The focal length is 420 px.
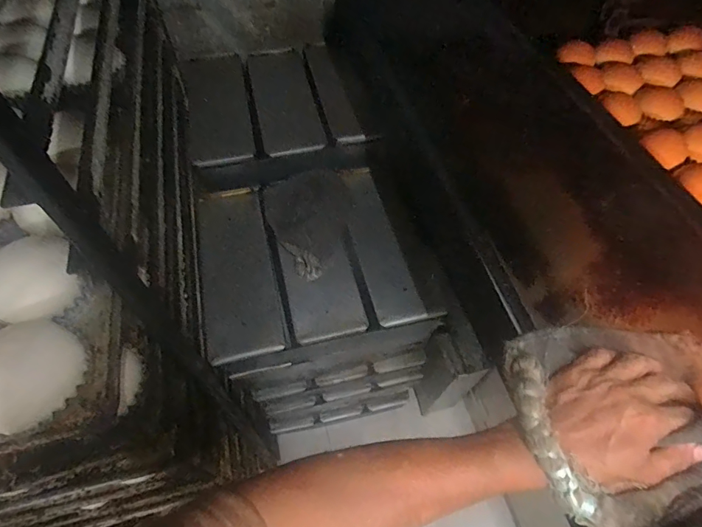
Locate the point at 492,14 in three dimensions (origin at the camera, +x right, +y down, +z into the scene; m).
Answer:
(0.267, -0.474, 0.801)

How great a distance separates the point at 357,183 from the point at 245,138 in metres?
0.361

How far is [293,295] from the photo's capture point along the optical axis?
74.4 centimetres

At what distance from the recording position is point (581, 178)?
1.798 ft

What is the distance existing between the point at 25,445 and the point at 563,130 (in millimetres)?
721

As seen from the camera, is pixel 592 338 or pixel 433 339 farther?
pixel 433 339

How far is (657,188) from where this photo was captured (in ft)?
1.798

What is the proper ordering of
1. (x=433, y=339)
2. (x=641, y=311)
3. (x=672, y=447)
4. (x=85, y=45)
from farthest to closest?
(x=433, y=339) > (x=85, y=45) > (x=641, y=311) > (x=672, y=447)

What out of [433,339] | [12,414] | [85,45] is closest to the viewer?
[12,414]

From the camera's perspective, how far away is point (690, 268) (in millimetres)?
471

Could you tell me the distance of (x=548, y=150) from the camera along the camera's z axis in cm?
58.1

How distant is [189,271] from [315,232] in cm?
25.0

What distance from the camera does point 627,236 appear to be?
19.52 inches

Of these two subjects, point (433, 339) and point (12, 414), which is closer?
point (12, 414)

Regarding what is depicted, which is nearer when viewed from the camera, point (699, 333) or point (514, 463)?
point (514, 463)

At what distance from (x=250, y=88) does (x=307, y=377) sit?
2.178 ft

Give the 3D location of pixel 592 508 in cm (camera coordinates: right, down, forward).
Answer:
(17.2, 17.5, 30.3)

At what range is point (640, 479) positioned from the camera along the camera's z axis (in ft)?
1.051

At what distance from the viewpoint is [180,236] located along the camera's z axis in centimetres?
65.5

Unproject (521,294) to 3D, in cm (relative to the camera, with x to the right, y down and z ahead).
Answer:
(17.9, 3.3, 44.5)

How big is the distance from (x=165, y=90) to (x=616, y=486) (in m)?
0.864

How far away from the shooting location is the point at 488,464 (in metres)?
0.325

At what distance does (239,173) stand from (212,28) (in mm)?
358
